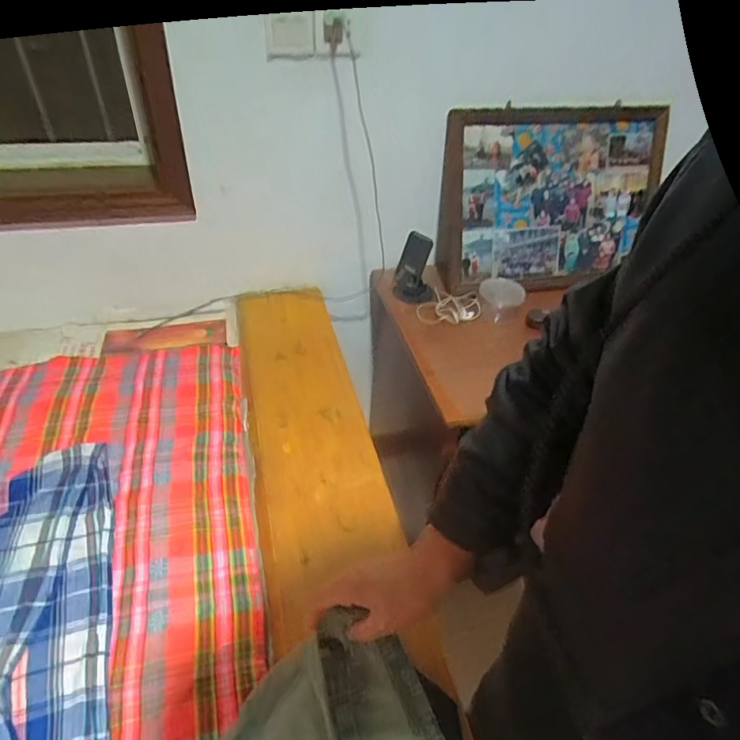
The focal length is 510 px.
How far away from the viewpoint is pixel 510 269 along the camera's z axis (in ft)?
3.95

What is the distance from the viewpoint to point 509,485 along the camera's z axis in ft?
1.54

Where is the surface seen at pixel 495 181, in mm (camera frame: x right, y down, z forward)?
(273, -411, 1117)

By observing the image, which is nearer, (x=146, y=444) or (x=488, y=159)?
(x=146, y=444)

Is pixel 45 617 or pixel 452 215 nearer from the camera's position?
pixel 45 617

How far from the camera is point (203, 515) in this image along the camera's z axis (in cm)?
80.1

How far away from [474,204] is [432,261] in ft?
0.49

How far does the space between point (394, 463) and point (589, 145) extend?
107.3cm

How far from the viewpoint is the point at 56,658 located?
657 mm

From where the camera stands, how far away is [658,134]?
123.3 centimetres

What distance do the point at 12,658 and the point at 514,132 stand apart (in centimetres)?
124.4

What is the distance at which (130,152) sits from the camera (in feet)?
3.30

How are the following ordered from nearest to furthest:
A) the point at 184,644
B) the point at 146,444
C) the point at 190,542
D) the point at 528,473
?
the point at 528,473 → the point at 184,644 → the point at 190,542 → the point at 146,444

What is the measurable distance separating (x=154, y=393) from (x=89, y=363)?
0.23 metres

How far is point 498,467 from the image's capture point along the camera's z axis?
0.47 metres

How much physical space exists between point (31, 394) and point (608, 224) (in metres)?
1.33

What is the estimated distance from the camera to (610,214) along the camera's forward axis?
1262 millimetres

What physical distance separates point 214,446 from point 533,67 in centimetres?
101.1

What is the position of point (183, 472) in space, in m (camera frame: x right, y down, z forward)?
(-0.319, 0.175, 0.874)

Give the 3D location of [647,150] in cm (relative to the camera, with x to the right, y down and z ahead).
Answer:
(66.6, -52.8, 123.2)

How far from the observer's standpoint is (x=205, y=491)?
835 millimetres

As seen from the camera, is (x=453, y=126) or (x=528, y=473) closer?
(x=528, y=473)

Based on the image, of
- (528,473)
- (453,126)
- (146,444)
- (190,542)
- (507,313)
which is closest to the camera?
(528,473)
